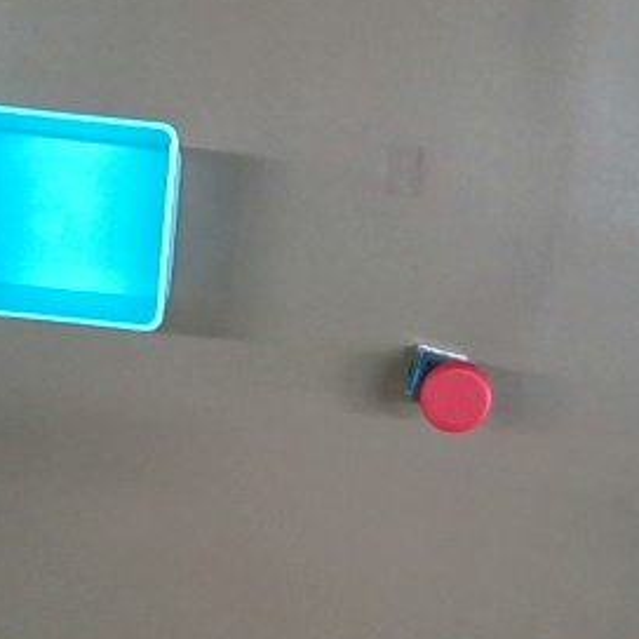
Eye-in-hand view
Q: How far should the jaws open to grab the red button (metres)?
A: About 0.039 meters.
